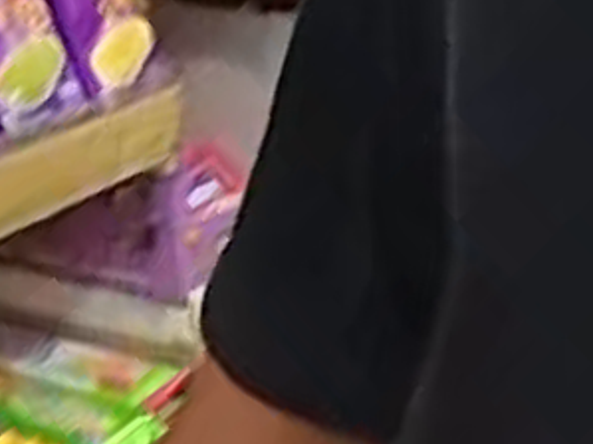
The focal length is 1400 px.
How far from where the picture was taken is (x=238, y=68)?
974 millimetres

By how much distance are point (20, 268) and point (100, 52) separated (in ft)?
0.734

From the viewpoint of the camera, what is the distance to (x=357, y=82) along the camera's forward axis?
13.84 inches

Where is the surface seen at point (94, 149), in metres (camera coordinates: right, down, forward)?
(-0.105, -0.038, 0.729)

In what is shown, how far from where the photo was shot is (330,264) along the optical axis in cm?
37.6

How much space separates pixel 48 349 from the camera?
86.9cm

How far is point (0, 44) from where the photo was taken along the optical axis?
2.251ft

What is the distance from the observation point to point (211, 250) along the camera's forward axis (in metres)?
0.859

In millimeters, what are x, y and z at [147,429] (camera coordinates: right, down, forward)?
(-83, 116, 787)

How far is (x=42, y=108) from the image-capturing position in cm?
69.8

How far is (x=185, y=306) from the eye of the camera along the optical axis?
0.836 m

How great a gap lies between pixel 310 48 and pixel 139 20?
1.323 feet

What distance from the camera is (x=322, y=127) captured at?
373mm

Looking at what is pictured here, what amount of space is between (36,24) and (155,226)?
17.0cm

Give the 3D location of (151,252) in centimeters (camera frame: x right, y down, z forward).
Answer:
(-8.6, 1.8, 83.3)
